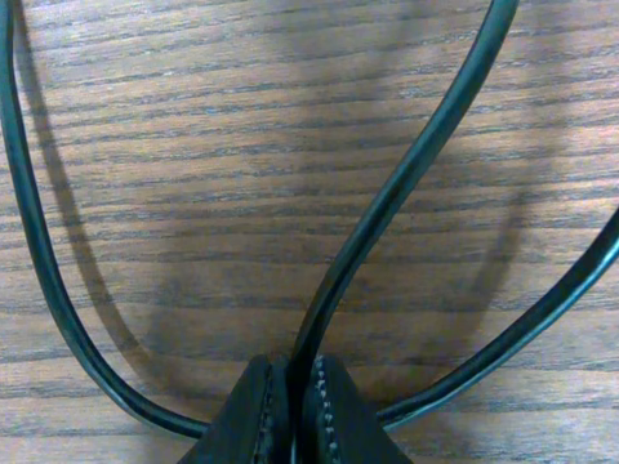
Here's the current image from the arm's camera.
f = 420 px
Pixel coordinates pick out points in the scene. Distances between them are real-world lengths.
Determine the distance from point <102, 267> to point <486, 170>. 100 millimetres
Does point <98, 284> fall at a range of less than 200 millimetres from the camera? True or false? true
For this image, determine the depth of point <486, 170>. 103 millimetres
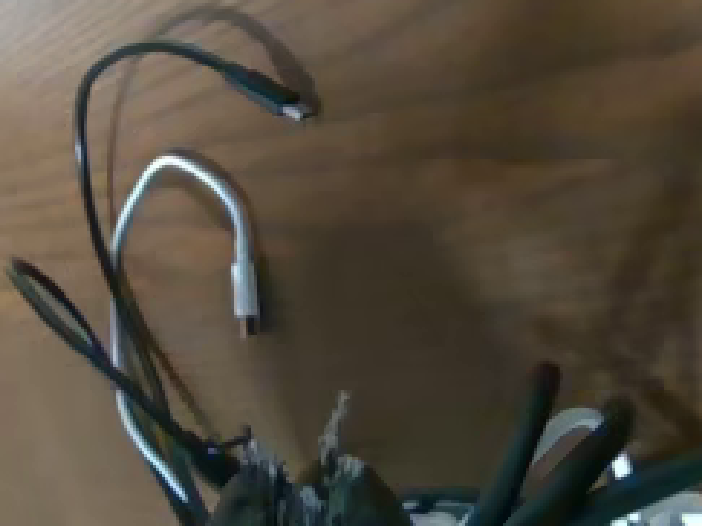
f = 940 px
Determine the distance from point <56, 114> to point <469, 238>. 253 millimetres
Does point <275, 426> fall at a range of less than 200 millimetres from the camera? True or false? false
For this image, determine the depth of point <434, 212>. 244 millimetres
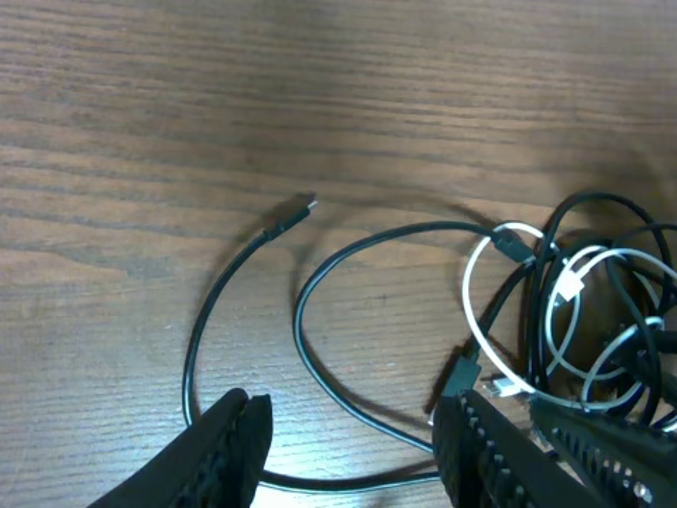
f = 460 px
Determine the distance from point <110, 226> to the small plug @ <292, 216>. 88 millimetres
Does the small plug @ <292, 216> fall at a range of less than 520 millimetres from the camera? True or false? true
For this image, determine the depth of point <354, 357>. 241 millimetres
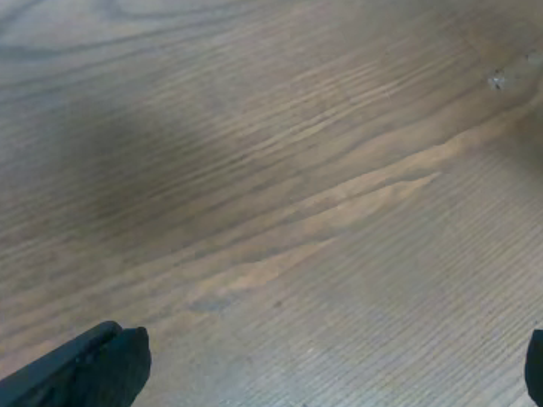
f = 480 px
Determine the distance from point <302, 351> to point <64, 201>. 182 millimetres
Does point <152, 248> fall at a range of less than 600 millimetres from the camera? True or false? true
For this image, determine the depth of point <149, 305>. 317 millimetres
